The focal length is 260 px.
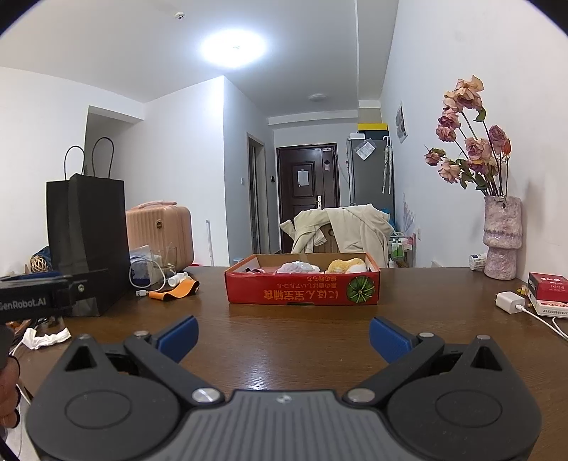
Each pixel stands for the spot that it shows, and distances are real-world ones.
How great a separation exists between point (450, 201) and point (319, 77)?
2.766m

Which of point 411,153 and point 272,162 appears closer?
point 411,153

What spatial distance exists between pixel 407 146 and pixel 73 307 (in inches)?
99.37

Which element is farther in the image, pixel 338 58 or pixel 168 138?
pixel 168 138

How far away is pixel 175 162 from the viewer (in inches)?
121.19

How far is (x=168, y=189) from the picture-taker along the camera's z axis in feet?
10.406

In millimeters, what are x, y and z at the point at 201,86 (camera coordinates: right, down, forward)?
(-1115, -2235, 2810)

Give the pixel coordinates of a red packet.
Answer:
(548, 288)

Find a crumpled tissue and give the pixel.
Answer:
[45,337]

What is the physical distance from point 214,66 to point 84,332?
10.497 ft

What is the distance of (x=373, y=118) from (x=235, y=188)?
2301 mm

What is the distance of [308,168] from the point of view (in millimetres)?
4874

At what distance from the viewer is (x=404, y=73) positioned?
5.380ft

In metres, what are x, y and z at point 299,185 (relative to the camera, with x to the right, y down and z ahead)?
(0.254, -1.378, 4.991)

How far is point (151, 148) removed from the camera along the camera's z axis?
3131 mm

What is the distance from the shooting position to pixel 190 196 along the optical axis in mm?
3118

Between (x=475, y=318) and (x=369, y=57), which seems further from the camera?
(x=369, y=57)

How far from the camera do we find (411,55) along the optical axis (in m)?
1.297

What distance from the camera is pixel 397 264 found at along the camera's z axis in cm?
212.3

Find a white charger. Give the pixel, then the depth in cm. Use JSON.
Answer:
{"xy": [509, 300], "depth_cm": 37.5}
